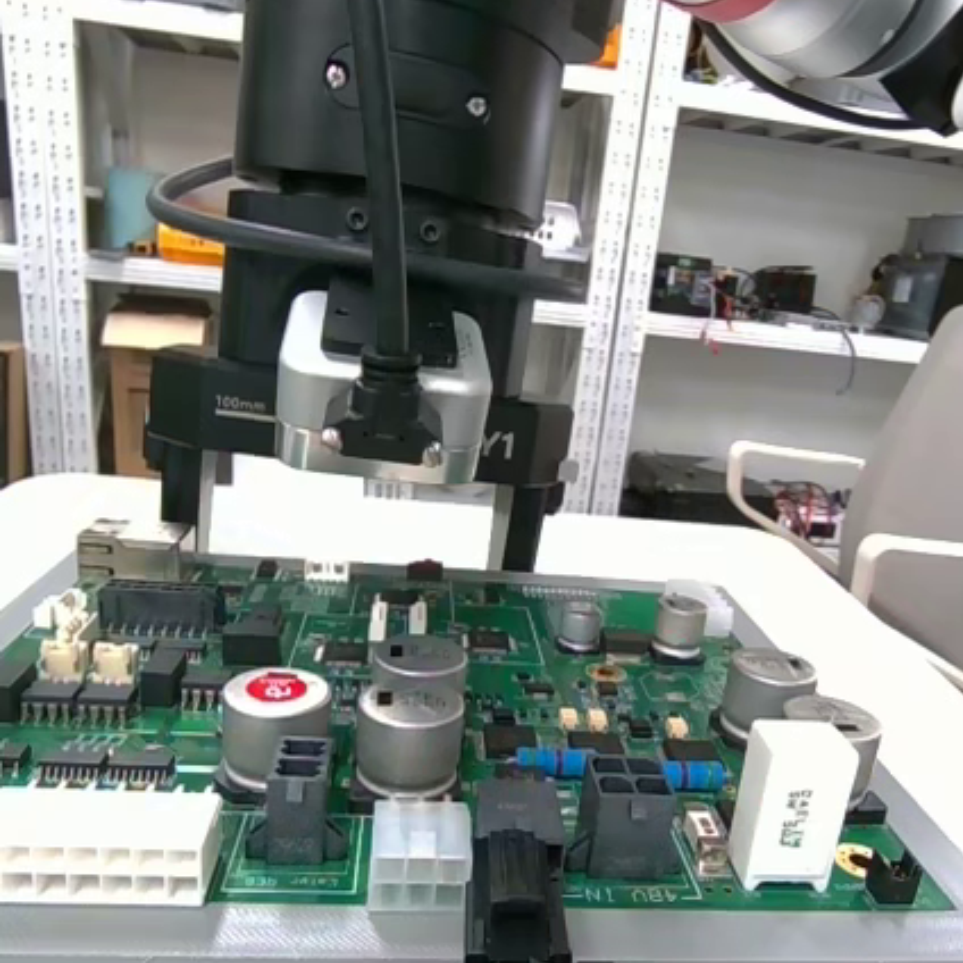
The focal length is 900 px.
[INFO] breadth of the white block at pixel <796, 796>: 2 centimeters
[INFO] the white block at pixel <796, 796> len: 3 centimeters
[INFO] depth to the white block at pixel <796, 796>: 15 centimeters
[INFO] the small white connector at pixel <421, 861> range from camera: 14 centimeters
